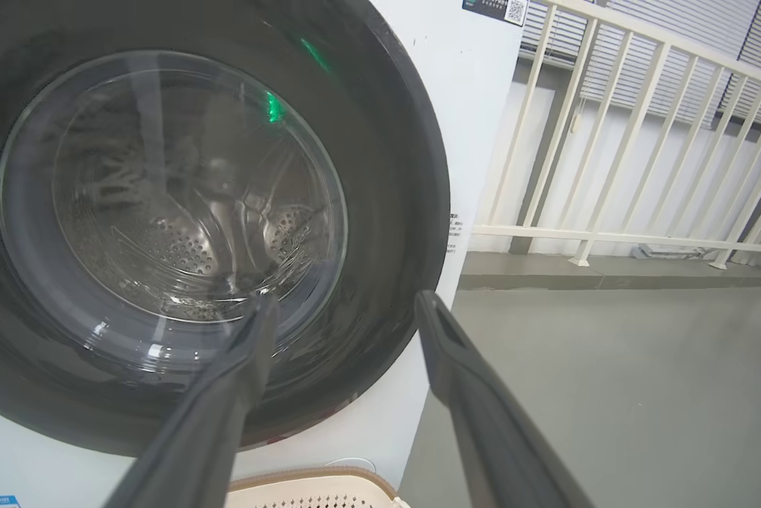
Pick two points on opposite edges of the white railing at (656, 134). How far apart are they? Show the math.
Real size ~ 88.4 cm
Opposite edges: (626, 243), (684, 37)
Size in the image = sqrt((684 - 626)**2 + (243 - 37)**2) = 214 px
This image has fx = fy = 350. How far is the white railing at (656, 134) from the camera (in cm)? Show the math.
Distance = focal length * real size / size in the image = 350 * 88.4 / 214 = 144.6 cm
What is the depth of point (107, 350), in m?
0.34
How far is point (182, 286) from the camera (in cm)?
36.8
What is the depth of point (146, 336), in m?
0.36
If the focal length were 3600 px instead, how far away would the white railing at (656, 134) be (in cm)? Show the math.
Distance = focal length * real size / size in the image = 3600 * 88.4 / 214 = 1487.1 cm
